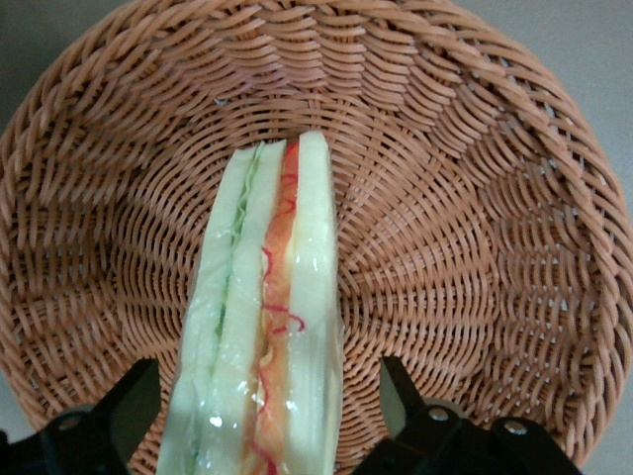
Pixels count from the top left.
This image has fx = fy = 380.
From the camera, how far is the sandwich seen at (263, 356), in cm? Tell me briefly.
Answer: The sandwich seen at (263, 356) appears at a camera distance of 12.0 centimeters.
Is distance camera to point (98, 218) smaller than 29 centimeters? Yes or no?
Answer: yes
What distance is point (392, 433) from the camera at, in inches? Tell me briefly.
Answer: Point (392, 433) lies at roughly 5.2 inches from the camera.
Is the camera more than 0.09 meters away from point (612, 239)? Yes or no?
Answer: yes
